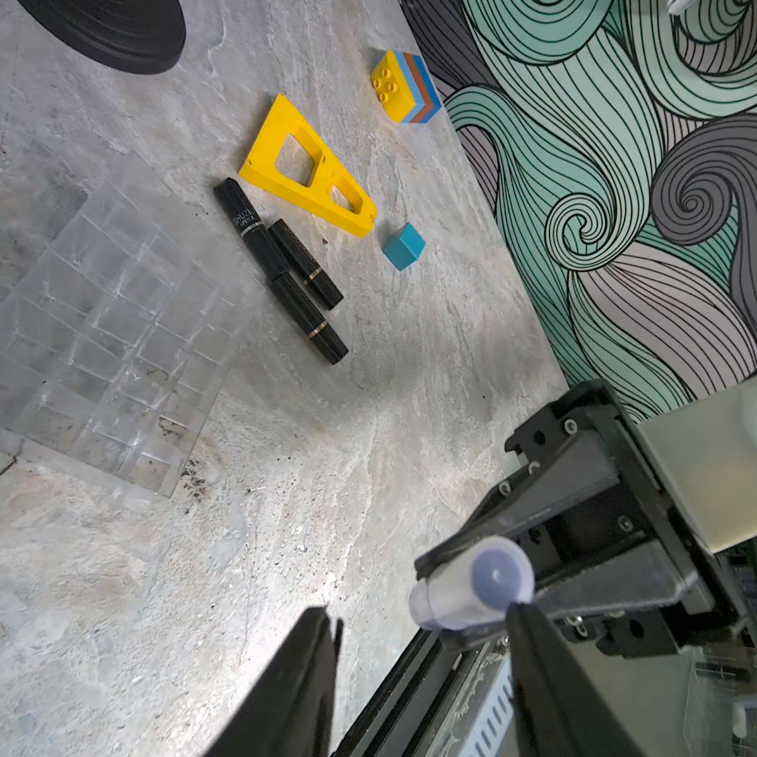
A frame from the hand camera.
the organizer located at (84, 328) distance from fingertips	26.8 centimeters
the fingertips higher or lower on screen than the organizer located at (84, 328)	lower
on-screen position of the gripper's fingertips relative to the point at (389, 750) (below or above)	above
